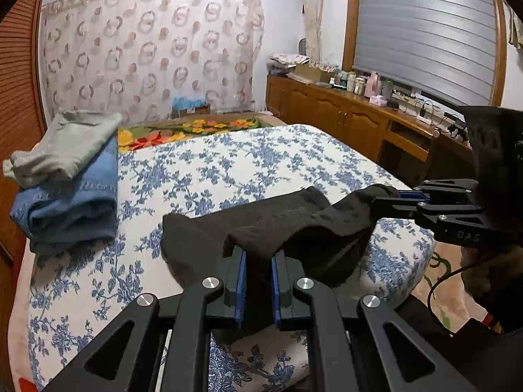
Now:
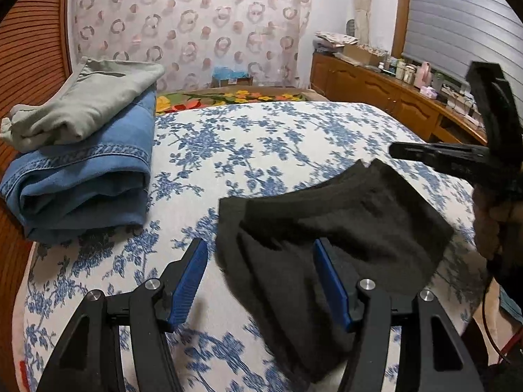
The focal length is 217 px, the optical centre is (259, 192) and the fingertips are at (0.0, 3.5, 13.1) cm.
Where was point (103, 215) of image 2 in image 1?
[87, 231]
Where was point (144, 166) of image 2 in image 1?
[113, 196]
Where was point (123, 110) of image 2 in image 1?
[95, 156]
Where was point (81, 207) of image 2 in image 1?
[72, 226]
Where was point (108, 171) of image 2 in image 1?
[89, 200]
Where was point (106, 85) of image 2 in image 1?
[81, 136]
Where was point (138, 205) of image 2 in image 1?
[110, 223]
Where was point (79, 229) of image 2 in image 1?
[70, 242]
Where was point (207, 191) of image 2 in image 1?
[157, 211]
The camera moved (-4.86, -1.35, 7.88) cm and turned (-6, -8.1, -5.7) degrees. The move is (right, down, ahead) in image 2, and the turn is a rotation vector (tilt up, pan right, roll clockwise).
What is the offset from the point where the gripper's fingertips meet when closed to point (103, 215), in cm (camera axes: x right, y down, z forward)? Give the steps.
Same point in image 1: (87, 231)
Lens distortion: too large to triangulate
Depth by eye ≈ 14.2 cm
Right of the camera ≈ -12.8 cm
Down from the camera ≈ 1.9 cm
Offset = (right, down, depth) - fingertips = (-12.8, 1.9, 14.2) - (0.0, 3.5, 13.1) = (-12.8, -1.6, 1.1) cm
Is that point where the fingertips would close? no
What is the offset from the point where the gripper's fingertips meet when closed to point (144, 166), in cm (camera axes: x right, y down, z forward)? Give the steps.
Same point in image 1: (113, 196)
Lens distortion: too large to triangulate
Depth by eye ≈ 15.8 cm
Right of the camera ≈ -9.4 cm
Down from the camera ≈ -2.1 cm
Offset = (right, down, depth) - fingertips = (-9.4, -2.1, 15.8) - (0.0, 3.5, 13.1) = (-9.4, -5.6, 2.7) cm
Is that point where the fingertips would close? no
